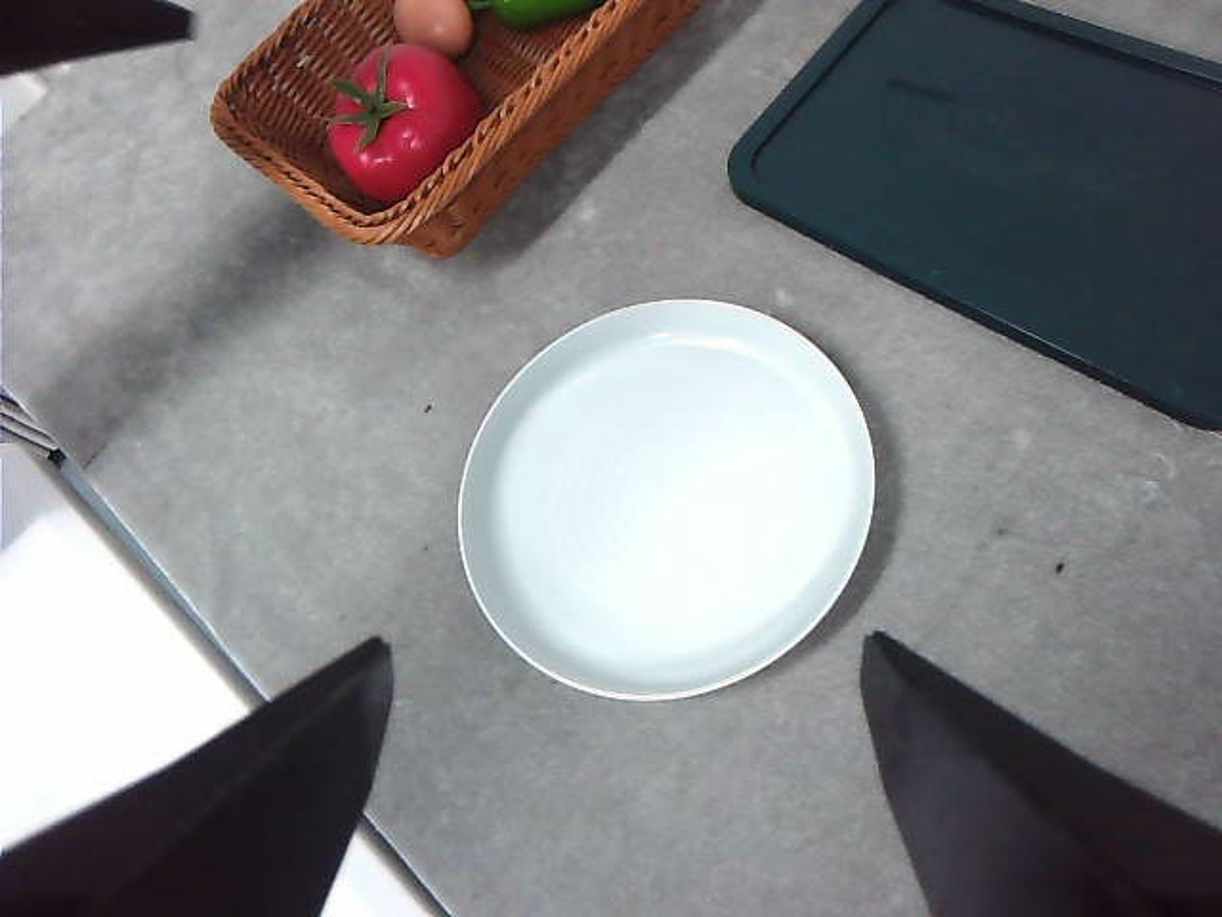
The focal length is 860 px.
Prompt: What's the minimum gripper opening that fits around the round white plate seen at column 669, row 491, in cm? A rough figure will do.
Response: approximately 18 cm

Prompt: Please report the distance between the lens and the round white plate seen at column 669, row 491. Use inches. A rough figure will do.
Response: approximately 15 in

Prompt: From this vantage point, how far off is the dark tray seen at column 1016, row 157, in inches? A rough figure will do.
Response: approximately 16 in

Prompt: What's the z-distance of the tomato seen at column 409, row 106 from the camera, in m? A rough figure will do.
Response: approximately 0.45 m

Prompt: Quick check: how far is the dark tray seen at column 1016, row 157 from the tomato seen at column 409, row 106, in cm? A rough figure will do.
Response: approximately 30 cm

